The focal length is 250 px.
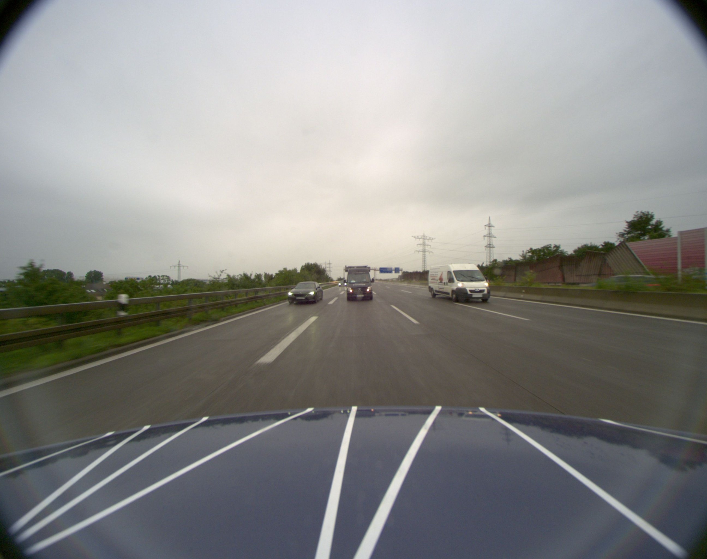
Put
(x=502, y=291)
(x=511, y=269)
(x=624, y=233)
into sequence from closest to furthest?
(x=502, y=291) < (x=624, y=233) < (x=511, y=269)

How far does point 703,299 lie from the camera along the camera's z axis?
301 inches

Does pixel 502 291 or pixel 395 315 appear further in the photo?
pixel 502 291

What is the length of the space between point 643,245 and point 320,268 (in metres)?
60.5

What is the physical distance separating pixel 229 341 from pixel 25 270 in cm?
1198

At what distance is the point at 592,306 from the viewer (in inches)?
438

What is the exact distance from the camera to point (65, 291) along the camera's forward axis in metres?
12.3

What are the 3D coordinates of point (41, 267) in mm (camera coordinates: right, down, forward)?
(-14527, -665, 11524)

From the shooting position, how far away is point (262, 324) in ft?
32.5

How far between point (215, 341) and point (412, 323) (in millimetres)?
6462

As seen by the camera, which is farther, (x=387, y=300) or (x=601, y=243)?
(x=601, y=243)

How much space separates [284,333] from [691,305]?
1301 centimetres

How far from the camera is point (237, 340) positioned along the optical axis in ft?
23.7

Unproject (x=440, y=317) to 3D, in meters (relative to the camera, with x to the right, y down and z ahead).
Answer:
(3.53, 1.44, 10.29)

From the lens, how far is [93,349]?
228 inches

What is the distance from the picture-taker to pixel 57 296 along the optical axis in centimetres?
1178

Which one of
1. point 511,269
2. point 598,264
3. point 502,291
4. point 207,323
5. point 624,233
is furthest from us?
point 511,269

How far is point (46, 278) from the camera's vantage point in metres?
11.6

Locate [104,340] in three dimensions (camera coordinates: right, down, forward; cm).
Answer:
(-660, 154, 654)

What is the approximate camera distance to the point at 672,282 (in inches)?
390

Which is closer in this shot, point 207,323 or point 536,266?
point 207,323

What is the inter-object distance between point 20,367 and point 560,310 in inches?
658

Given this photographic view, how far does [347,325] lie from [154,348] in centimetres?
563
